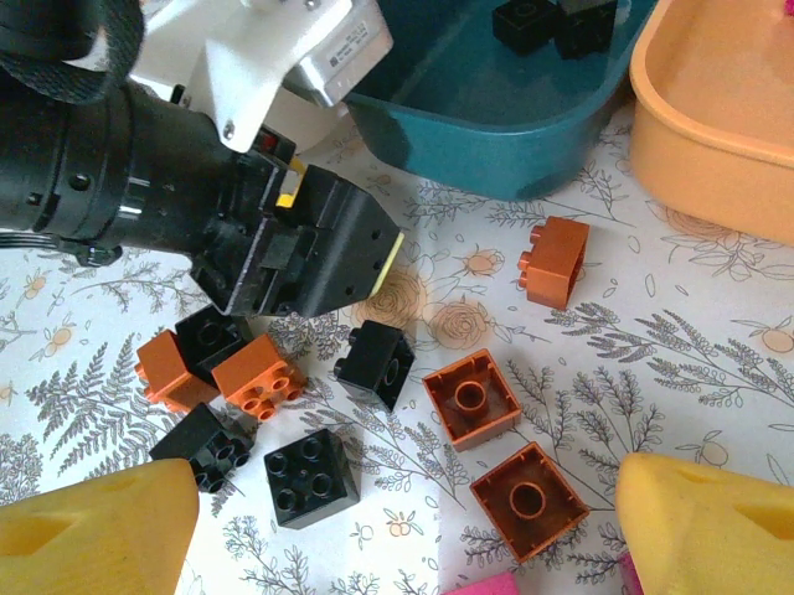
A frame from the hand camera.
Moving the studs-up black lego located at (310, 476) toward the orange tub located at (712, 61): is that a move to the left or to the right in this view?
right

Does the orange tub located at (712, 61) need to move down or up in the image so that it reaches the brown-orange lego located at (550, 269)?
down

Going by the photo, to move the brown-orange lego located at (550, 269) to where the orange tub located at (712, 61) is, would you go right or left?
right

With respect to the picture, does the orange tub located at (712, 61) head down or up to reach the studs-up black lego located at (310, 476)?
down

Would going 30cm forward take the gripper's fingertips beyond the brown-orange lego located at (550, 269)? True or false?
true

